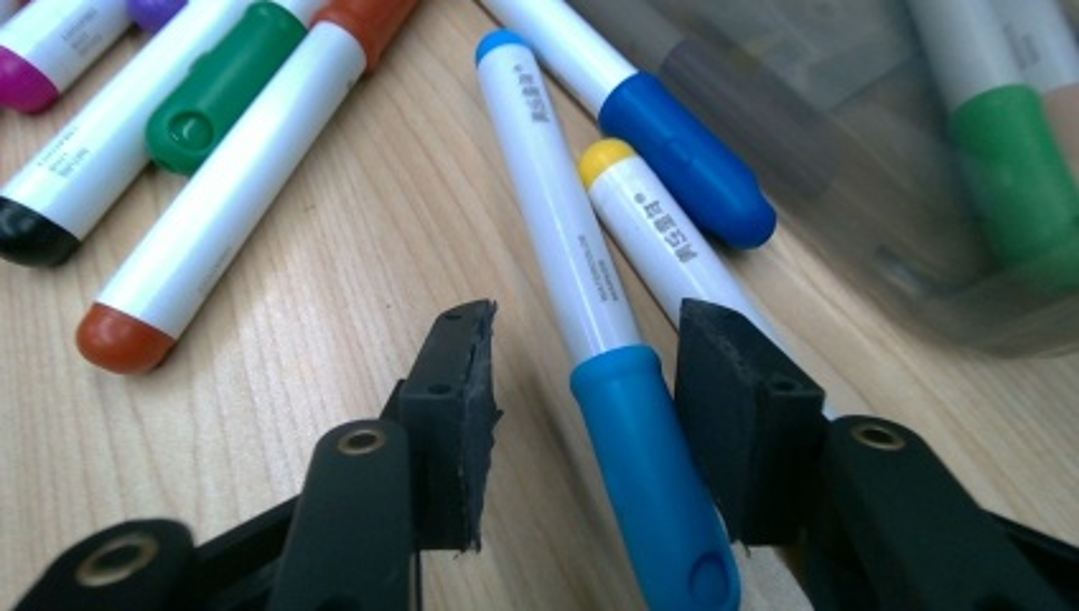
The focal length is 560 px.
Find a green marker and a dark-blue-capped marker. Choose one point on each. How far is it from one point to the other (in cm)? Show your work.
Green marker: pixel (192, 120), depth ≈ 12.1 cm
Dark-blue-capped marker: pixel (708, 182), depth ≈ 11.7 cm
Difference in the image plane ≈ 11.3 cm
Depth difference = 12.1 - 11.7 = 0.4 cm
Distance = sqrt(difference in the image plane^2 + depth difference^2) = sqrt(11.3^2 + 0.4^2) = 11.3 cm
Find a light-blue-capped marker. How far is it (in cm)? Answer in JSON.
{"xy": [665, 510], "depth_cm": 7.5}
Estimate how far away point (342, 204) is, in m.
0.129
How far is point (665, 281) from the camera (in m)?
0.110
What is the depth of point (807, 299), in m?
0.122
